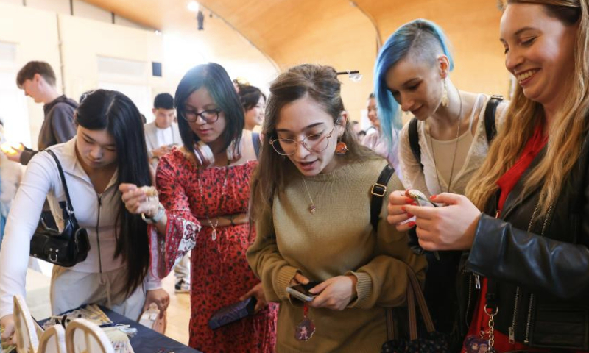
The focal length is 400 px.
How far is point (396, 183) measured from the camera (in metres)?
1.22

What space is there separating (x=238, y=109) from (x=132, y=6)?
8.51 metres

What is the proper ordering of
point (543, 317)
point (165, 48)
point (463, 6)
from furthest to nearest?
point (165, 48)
point (463, 6)
point (543, 317)

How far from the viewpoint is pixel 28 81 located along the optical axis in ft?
11.2

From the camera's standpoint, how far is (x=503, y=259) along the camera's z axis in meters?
0.80

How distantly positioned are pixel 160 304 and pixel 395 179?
113 centimetres

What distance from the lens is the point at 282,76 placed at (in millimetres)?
1241

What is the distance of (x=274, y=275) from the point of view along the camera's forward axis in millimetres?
1217

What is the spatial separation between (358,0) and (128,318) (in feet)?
21.6

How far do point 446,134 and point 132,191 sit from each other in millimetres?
1200

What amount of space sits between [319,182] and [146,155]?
80cm

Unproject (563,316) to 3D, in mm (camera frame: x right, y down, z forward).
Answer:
(544, 284, 810)

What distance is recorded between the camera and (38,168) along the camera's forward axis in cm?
150

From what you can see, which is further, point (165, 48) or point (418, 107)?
point (165, 48)

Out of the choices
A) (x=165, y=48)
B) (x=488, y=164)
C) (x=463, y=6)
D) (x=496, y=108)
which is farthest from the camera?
(x=165, y=48)

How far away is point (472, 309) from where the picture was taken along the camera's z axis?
1.04 meters

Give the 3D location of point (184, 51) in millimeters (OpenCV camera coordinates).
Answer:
(-2737, -3122, 9961)

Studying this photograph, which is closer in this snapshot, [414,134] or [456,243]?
[456,243]

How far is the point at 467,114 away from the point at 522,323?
921 millimetres

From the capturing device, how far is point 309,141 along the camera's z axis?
1185 millimetres

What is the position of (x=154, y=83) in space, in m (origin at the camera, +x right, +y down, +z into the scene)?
(-3.35, -2.23, 9.61)

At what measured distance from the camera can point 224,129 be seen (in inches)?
61.6

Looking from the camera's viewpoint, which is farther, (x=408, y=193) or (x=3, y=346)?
(x=3, y=346)
